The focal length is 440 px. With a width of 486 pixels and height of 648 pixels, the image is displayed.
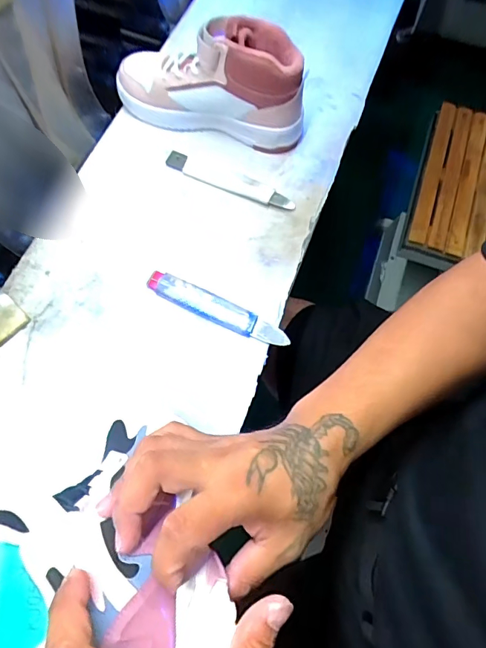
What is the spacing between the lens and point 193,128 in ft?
1.801

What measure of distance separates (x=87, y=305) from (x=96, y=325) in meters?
0.024

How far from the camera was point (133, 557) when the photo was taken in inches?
10.62

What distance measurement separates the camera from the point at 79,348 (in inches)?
18.54

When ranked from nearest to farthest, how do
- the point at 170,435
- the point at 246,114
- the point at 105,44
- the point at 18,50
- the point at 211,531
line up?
1. the point at 211,531
2. the point at 170,435
3. the point at 18,50
4. the point at 246,114
5. the point at 105,44

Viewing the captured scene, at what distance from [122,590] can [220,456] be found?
0.302ft

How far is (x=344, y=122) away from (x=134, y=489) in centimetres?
51.8

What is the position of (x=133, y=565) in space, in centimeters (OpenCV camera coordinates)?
(-6.6, 14.5, 26.7)

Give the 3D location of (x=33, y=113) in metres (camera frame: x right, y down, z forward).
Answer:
(-0.228, -0.230, 0.485)

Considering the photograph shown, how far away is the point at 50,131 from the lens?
20.12 inches

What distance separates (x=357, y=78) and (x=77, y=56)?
0.357 m

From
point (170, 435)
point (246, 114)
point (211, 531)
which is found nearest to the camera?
point (211, 531)

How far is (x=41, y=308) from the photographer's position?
0.478 metres

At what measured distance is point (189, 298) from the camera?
0.477 metres

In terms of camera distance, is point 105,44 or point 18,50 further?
point 105,44

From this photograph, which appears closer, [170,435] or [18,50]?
[170,435]

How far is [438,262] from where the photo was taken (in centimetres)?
84.9

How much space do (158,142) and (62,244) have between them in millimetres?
178

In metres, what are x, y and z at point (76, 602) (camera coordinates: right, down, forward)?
(-0.085, 0.142, 0.227)

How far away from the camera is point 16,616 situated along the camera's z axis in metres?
0.233

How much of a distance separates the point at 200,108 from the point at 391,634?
54.1 cm

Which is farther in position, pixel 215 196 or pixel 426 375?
pixel 215 196

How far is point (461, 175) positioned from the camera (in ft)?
2.880
